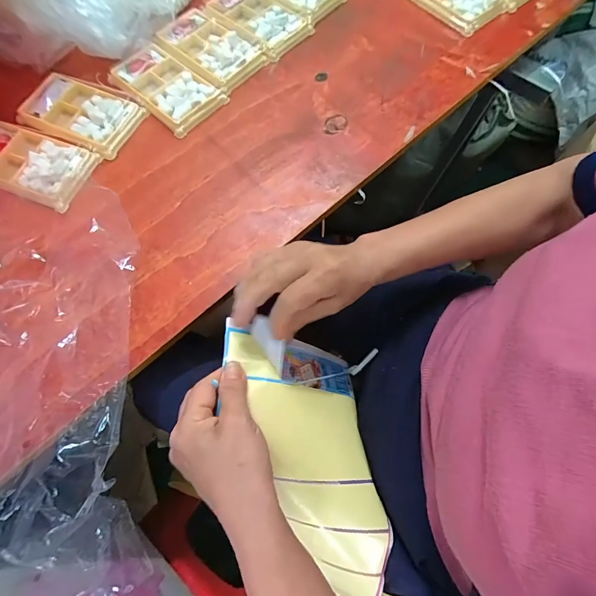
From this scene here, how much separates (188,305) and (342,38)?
39.4 centimetres

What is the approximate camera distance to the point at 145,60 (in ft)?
1.306

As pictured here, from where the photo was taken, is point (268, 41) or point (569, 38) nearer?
point (268, 41)

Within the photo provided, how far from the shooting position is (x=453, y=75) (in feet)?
1.312

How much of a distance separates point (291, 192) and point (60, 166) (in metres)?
0.249

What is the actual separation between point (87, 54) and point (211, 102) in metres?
0.163

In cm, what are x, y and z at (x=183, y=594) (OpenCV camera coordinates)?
(-16.3, 42.0, 46.0)

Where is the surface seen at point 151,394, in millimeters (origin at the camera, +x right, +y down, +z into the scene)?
(-157, 103, 347)

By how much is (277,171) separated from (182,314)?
18.6cm

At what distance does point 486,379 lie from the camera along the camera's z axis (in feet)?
0.686

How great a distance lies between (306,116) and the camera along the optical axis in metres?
0.385

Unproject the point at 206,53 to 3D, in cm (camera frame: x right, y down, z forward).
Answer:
(-11.3, -30.2, 40.1)

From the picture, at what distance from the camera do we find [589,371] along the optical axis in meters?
0.156

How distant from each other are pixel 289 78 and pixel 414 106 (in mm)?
155

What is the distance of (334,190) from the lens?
1.163 feet

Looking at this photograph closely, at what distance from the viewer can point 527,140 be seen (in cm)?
96.7

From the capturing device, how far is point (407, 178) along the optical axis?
30.17 inches

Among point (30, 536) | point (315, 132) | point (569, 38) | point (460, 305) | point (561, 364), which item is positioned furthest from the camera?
point (569, 38)

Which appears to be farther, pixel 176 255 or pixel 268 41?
pixel 268 41

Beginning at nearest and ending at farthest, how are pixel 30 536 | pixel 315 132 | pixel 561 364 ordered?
pixel 561 364, pixel 30 536, pixel 315 132

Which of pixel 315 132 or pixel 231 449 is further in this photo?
pixel 315 132

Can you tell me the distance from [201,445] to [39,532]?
164 mm

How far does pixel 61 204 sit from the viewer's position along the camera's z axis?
13.49 inches
